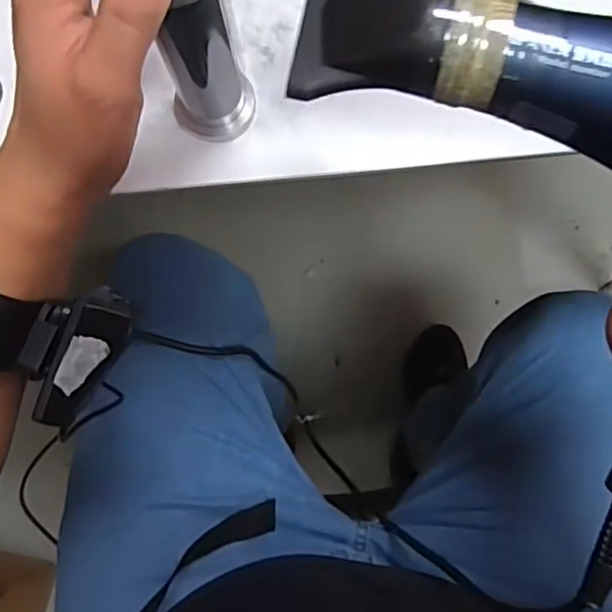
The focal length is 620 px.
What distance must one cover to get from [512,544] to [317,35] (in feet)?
1.275

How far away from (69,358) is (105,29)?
0.501 ft

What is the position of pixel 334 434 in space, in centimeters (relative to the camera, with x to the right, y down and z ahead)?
(4.9, 21.1, 103.1)

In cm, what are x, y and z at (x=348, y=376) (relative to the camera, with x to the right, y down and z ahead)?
(7.3, 12.0, 105.8)

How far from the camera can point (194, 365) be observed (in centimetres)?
55.6

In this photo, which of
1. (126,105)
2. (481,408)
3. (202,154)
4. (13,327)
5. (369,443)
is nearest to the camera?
(126,105)

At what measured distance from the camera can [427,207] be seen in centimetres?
110.1

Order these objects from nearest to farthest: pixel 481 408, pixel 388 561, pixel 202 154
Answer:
pixel 202 154 < pixel 388 561 < pixel 481 408

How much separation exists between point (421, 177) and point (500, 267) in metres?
0.212

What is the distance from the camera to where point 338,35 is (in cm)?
25.4

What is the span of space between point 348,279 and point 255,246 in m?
0.174

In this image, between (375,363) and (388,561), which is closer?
(388,561)

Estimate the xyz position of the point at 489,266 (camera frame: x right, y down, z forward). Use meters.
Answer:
(0.327, -0.071, 1.087)

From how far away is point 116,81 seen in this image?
0.810ft

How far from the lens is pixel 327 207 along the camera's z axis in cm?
109.0

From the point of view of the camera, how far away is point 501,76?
239 millimetres

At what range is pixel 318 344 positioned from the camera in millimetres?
1060

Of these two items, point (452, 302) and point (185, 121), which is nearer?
point (185, 121)

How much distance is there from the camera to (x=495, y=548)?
471mm

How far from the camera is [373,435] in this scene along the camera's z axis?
1049 mm

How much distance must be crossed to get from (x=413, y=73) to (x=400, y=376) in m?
0.853

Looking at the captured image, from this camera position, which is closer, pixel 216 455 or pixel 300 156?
pixel 300 156

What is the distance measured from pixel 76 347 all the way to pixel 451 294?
86.6 cm
